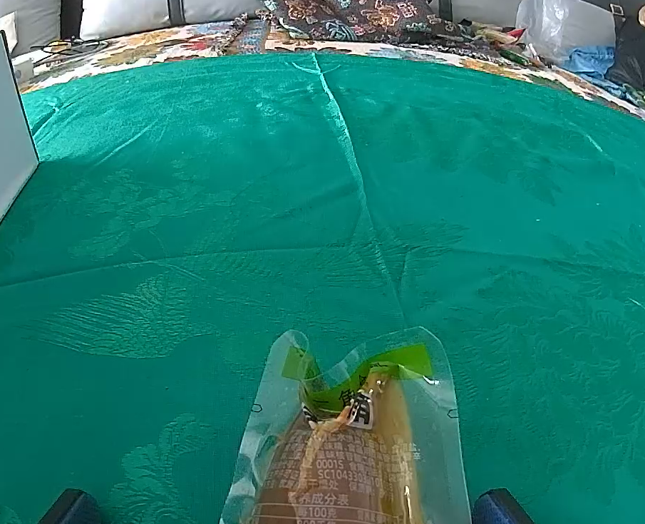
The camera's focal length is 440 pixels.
Need depth of the spot at (472, 402) from the camera. Measure in cm.
=> 12.9 cm
Need depth of the spot at (196, 53) from the camera. Measure in cm.
=> 71.0 cm
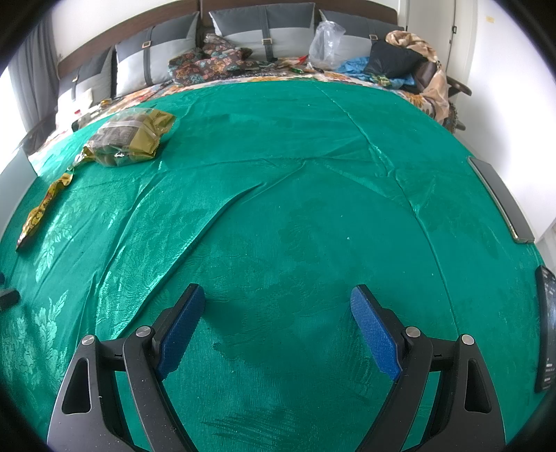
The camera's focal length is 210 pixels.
Need depth of the spot at (420, 83) from the camera. Measure in cm.
=> 69.5 cm
Need depth of the spot at (434, 164) from the camera. Measure in cm.
=> 20.4 cm
